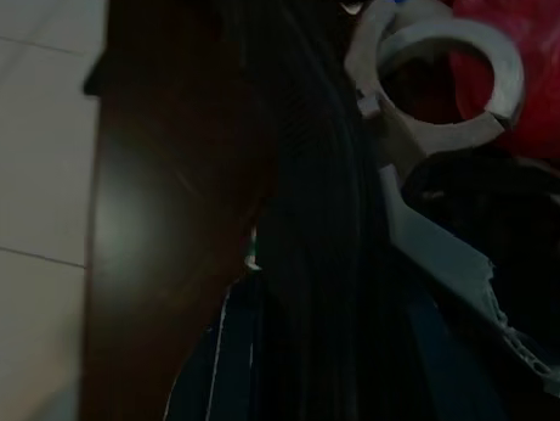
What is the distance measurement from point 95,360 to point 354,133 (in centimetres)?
13.3

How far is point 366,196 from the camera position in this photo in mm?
87

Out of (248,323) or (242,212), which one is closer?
(248,323)

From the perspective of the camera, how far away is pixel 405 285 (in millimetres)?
81

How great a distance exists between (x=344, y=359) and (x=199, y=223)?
0.461 feet

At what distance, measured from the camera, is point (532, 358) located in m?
0.096

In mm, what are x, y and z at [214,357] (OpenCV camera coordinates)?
(-10, 22, 75)

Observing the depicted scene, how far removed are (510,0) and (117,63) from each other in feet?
0.649

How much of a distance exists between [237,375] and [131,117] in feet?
0.656

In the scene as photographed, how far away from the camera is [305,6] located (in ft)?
0.361

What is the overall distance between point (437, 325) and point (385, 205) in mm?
26

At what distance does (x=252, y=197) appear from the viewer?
0.218 meters

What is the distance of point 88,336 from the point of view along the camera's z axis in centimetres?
18.0

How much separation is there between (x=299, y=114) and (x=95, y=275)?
12.6cm

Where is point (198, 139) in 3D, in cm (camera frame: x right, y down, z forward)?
(-4.0, -3.5, 23.9)

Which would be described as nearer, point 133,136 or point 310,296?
point 310,296

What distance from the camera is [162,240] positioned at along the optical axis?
0.665 feet

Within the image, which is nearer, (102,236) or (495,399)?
(495,399)

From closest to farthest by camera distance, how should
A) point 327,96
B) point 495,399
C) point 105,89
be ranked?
point 495,399 → point 327,96 → point 105,89

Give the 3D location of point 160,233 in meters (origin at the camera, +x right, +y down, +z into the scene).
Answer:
(-0.049, 0.009, 0.205)

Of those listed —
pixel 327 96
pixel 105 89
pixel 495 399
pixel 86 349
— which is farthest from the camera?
pixel 105 89

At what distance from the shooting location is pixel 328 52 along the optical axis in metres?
0.104

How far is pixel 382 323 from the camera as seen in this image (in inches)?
3.04
